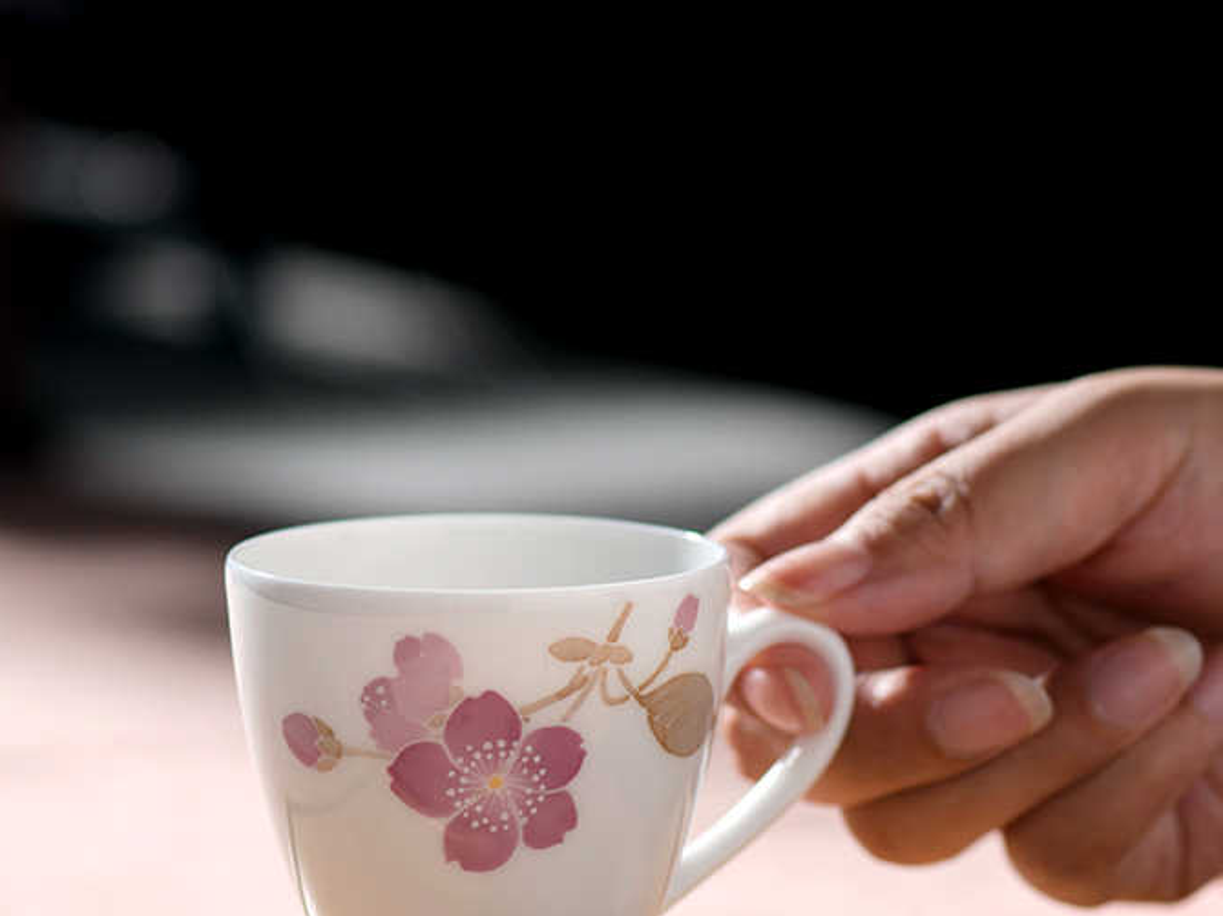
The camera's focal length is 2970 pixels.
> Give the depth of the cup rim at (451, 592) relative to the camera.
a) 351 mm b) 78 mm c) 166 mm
a) 351 mm
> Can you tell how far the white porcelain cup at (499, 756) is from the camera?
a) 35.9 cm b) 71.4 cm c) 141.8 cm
a) 35.9 cm
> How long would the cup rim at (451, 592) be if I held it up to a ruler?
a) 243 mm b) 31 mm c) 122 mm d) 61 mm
d) 61 mm
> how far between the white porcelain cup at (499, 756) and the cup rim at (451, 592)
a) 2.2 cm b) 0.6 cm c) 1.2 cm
a) 2.2 cm
